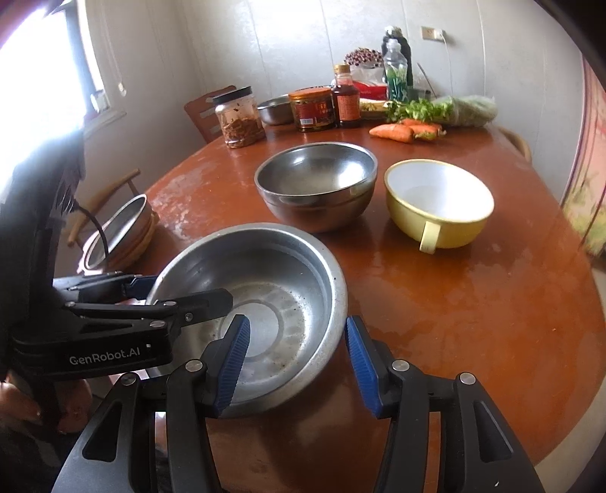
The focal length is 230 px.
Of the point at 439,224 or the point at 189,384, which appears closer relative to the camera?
the point at 189,384

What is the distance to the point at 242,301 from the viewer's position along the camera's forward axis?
0.186 metres

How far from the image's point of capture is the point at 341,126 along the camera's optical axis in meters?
0.461

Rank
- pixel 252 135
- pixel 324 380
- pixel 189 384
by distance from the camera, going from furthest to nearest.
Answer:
pixel 252 135 → pixel 324 380 → pixel 189 384

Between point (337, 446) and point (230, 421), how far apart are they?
72mm

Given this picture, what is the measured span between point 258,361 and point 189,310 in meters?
0.065

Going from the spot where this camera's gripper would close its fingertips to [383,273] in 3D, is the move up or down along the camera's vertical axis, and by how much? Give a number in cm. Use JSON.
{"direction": "up", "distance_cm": 2.4}

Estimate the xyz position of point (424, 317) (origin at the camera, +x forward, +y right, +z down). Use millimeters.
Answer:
(152, 94, 43)

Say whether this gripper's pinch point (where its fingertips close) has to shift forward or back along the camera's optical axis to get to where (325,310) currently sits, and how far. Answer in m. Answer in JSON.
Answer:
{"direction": "forward", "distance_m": 0.020}

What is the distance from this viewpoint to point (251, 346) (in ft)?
0.531

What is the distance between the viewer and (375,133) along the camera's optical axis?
0.392 meters

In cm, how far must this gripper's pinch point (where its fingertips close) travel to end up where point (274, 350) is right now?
4.6

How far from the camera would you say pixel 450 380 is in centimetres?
6.7

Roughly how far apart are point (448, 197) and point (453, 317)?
0.140m

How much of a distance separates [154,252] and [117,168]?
100.2cm

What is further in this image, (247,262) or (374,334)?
(247,262)

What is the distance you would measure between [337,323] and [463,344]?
0.338ft

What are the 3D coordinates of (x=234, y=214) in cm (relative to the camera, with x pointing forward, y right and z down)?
(29.0, -8.2, -5.8)

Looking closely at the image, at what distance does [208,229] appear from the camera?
0.279m

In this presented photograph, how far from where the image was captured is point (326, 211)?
0.608 feet

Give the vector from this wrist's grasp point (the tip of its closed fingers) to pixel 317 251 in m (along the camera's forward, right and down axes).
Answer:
(0.028, 0.011, -0.042)

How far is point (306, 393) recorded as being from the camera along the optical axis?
0.133 meters

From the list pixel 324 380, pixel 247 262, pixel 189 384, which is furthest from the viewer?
pixel 247 262

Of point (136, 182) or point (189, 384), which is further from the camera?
point (136, 182)

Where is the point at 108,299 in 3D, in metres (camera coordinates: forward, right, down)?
(0.132, -0.143, 0.030)

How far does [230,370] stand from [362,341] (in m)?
0.058

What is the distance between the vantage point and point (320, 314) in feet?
0.515
